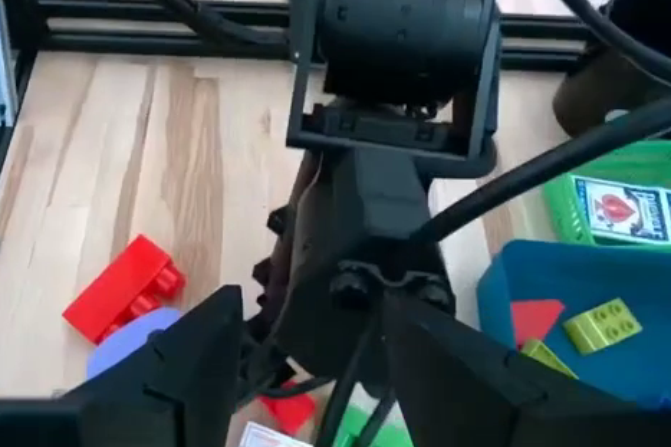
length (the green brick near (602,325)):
0.056 meters
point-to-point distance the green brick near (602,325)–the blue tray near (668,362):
0.074 meters
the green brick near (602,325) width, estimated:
0.033 meters
